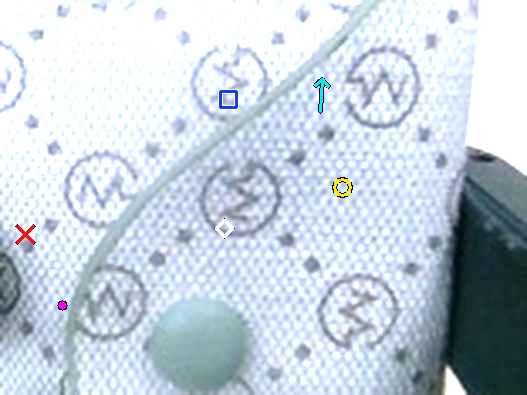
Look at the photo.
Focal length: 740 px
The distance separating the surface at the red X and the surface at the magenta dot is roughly 8 mm.
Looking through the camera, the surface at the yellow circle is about 76 mm away.
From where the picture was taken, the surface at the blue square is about 73 mm away.
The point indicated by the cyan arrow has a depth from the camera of 73 mm.
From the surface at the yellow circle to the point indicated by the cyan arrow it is 11 mm.
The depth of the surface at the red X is 75 mm.
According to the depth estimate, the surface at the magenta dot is 76 mm from the camera.
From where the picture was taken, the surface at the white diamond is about 76 mm away.
